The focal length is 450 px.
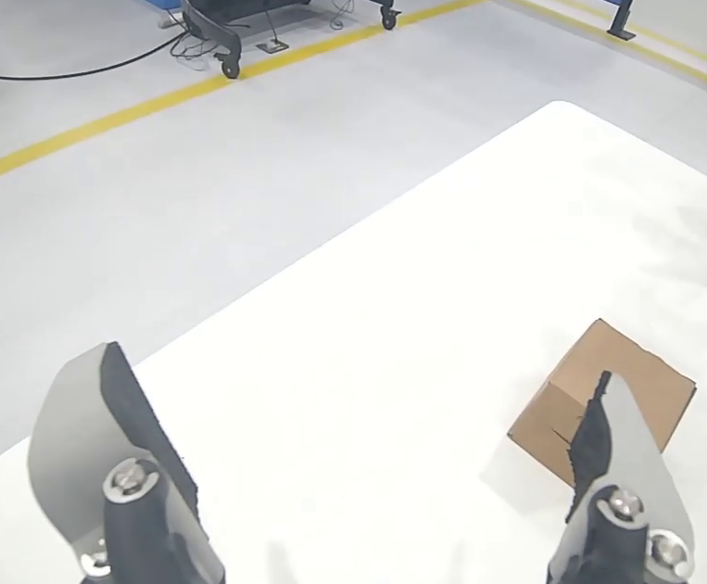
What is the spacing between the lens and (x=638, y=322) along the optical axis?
0.429 meters

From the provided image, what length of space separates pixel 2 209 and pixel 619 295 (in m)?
1.708

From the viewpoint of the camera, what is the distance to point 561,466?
31.0cm

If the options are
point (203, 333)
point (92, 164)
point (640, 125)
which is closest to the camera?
point (203, 333)

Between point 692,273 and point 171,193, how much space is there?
4.730 ft

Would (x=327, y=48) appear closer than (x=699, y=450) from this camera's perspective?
No

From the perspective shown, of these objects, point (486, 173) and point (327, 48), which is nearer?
point (486, 173)

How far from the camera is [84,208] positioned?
4.747 feet

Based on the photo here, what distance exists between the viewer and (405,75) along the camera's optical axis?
2.141m

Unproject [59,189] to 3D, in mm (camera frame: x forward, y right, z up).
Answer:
(1500, -943, 327)

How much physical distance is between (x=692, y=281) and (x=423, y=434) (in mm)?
378

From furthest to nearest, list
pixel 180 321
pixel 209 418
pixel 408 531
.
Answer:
1. pixel 180 321
2. pixel 209 418
3. pixel 408 531

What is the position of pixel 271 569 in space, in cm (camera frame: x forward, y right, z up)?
(25.7, -5.2, -17.2)

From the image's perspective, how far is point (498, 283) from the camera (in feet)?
1.473

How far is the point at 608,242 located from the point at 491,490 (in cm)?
34.4

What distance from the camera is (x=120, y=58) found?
2119mm

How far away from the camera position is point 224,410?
1.093 feet

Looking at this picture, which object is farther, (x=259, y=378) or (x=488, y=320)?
(x=488, y=320)

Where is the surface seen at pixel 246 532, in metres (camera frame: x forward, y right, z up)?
(0.272, -0.070, -0.155)

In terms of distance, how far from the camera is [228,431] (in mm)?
321

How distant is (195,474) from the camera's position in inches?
11.67

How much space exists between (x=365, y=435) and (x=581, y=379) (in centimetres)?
16.2

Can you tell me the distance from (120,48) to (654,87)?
101.96 inches
